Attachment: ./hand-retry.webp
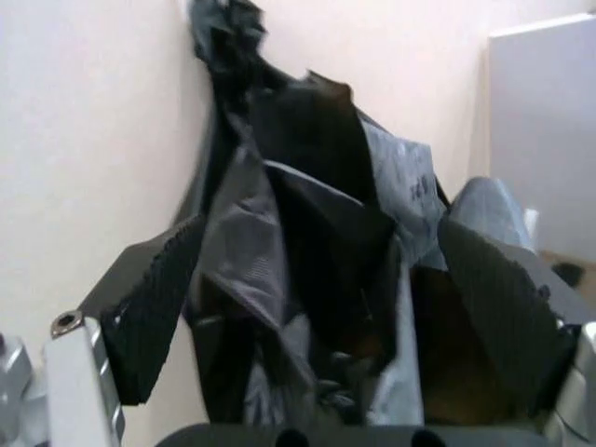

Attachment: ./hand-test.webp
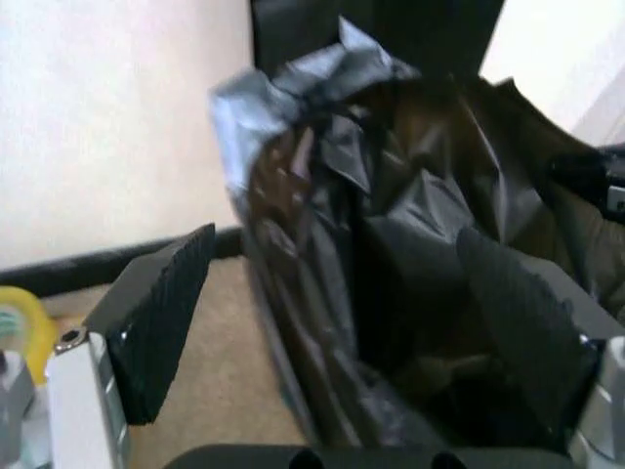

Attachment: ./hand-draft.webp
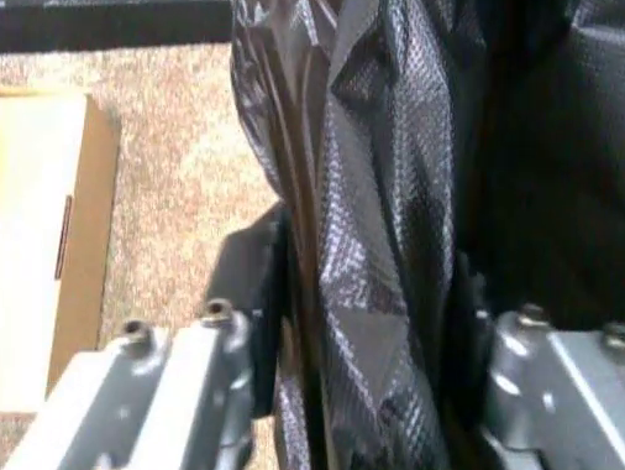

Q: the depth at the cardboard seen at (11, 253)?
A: 28.0 cm
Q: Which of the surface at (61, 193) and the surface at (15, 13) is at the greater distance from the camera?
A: The surface at (15, 13)
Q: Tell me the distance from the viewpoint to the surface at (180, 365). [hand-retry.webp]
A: 34.2 cm
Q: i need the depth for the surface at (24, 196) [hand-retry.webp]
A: 23.6 cm
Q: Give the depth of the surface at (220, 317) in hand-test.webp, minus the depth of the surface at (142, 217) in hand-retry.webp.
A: 20.2 cm
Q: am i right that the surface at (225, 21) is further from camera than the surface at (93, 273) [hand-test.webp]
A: Nope
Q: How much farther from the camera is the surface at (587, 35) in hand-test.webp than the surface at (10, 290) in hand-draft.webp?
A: 23.6 cm
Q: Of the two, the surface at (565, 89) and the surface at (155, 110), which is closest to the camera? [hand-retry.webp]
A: The surface at (155, 110)
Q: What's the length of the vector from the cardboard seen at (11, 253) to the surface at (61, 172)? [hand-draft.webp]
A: 5.4 cm
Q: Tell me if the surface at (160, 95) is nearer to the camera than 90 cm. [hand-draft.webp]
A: Yep
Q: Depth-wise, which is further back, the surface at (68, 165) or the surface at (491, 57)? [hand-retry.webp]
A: The surface at (491, 57)
